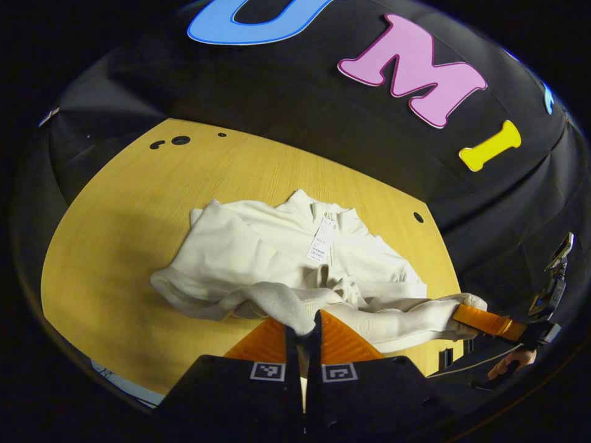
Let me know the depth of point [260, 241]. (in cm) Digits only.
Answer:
34.9
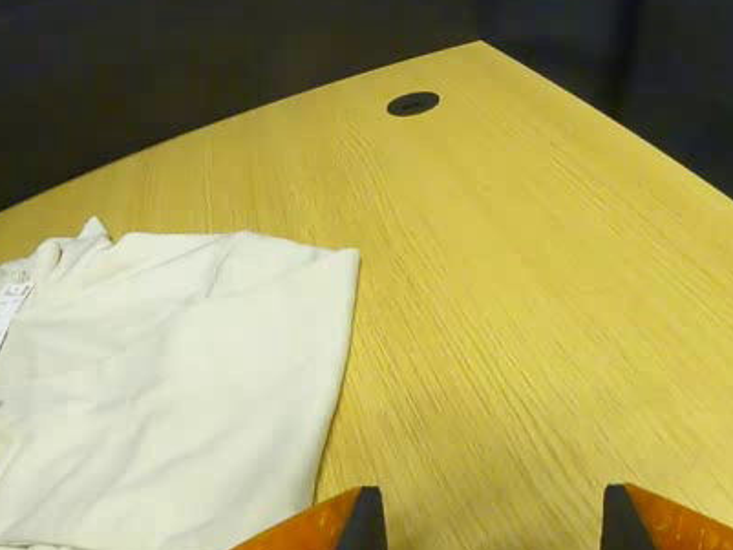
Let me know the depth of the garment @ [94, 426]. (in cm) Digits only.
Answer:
31.5
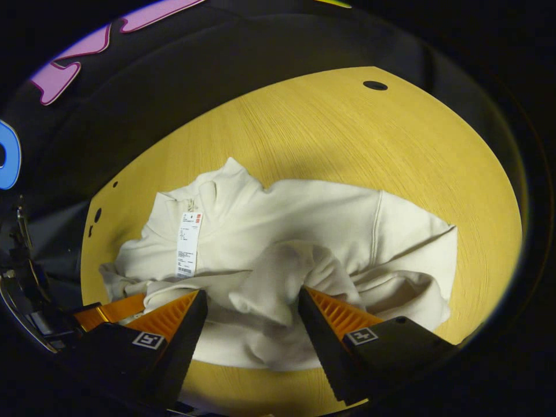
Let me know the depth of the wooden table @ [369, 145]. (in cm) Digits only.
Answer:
22.7
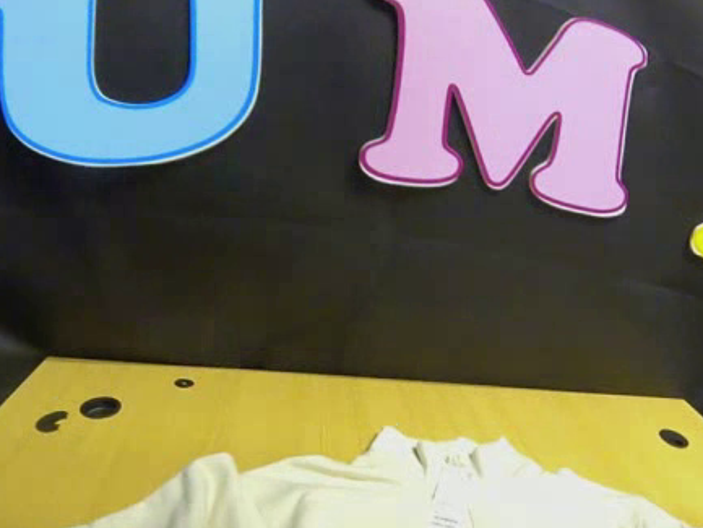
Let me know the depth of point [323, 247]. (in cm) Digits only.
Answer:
62.2
